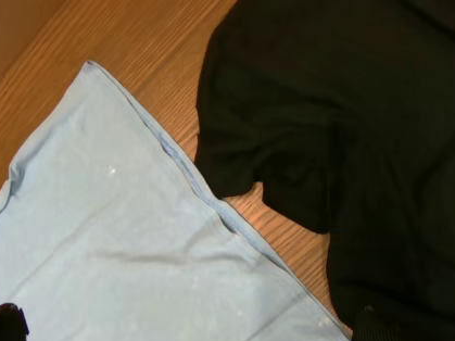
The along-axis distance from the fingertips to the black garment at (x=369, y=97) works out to 29.1 centimeters.
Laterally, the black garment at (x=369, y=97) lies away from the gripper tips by 18.0 centimeters to the right.
